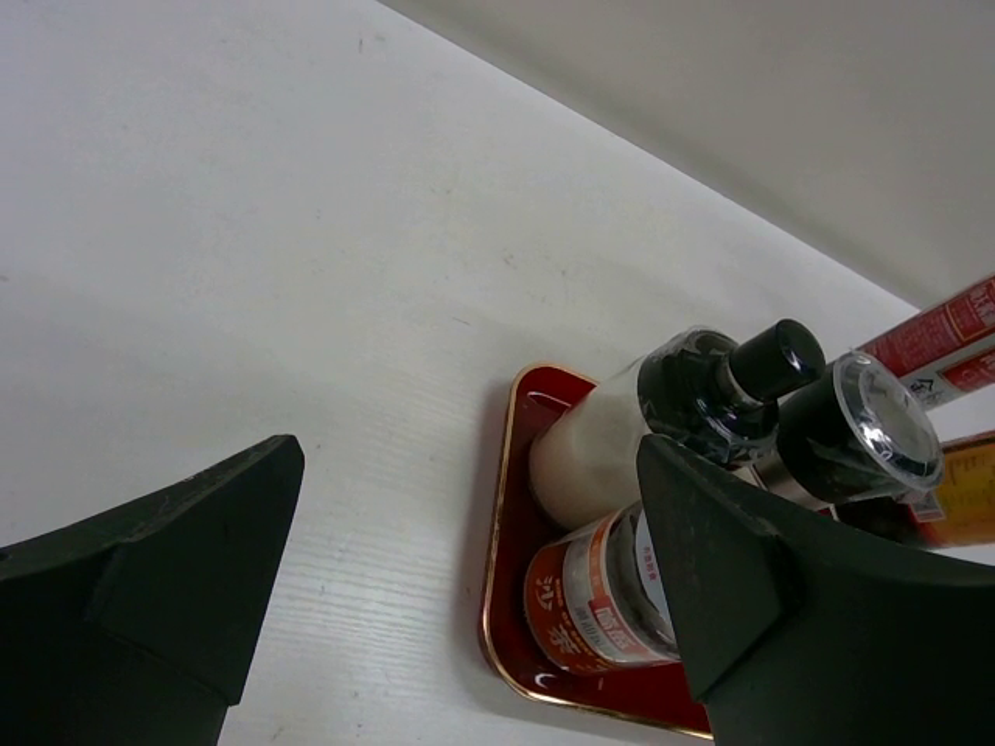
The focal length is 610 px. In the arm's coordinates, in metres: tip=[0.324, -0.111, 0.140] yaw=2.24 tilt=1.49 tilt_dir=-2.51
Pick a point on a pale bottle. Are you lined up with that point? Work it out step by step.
Pale bottle: pixel (599, 443)
Spot straight below the gripper: (319, 582)
Gap right in the picture ≈ 0.098 m
Gap up in the picture ≈ 0.059 m
Picture right, in the arm's axes = (cos(yaw), sin(yaw)) = (cos(2.24), sin(2.24)) = (-0.620, 0.784)
Picture up, in the arm's axes = (-sin(yaw), cos(yaw)) = (-0.784, -0.620)
Move = gap right * picture right + gap up * picture up = 0.098 * (-0.620, 0.784) + 0.059 * (-0.784, -0.620) = (-0.107, 0.040) m
New position = tip + move = (0.324, -0.111) + (-0.107, 0.040) = (0.217, -0.071) m
Length of the move = sqrt((-0.107)^2 + 0.040^2) = 0.114 m
Lined up (within 0.02 m)? 0.114 >= 0.02, so no
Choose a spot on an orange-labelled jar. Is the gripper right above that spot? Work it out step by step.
Orange-labelled jar: pixel (599, 599)
Spot straight below the gripper: (319, 582)
Gap right in the picture ≈ 0.091 m
Gap up in the picture ≈ -0.009 m
Picture right, in the arm's axes = (cos(yaw), sin(yaw)) = (cos(2.24), sin(2.24)) = (-0.620, 0.784)
Picture up, in the arm's axes = (-sin(yaw), cos(yaw)) = (-0.784, -0.620)
Move = gap right * picture right + gap up * picture up = 0.091 * (-0.620, 0.784) + (-0.009) * (-0.784, -0.620) = (-0.049, 0.077) m
New position = tip + move = (0.324, -0.111) + (-0.049, 0.077) = (0.275, -0.034) m
Length of the move = sqrt((-0.049)^2 + 0.077^2) = 0.091 m
Lined up (within 0.02 m)? 0.091 >= 0.02, so no
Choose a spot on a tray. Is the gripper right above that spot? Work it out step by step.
Tray: pixel (501, 591)
Spot straight below the gripper: (319, 582)
Gap right in the picture ≈ 0.080 m
Gap up in the picture ≈ 0.007 m
Picture right, in the arm's axes = (cos(yaw), sin(yaw)) = (cos(2.24), sin(2.24)) = (-0.620, 0.784)
Picture up, in the arm's axes = (-sin(yaw), cos(yaw)) = (-0.784, -0.620)
Move = gap right * picture right + gap up * picture up = 0.080 * (-0.620, 0.784) + 0.007 * (-0.784, -0.620) = (-0.055, 0.058) m
New position = tip + move = (0.324, -0.111) + (-0.055, 0.058) = (0.269, -0.053) m
Length of the move = sqrt((-0.055)^2 + 0.058^2) = 0.080 m
Lined up (within 0.02 m)? 0.080 >= 0.02, so no
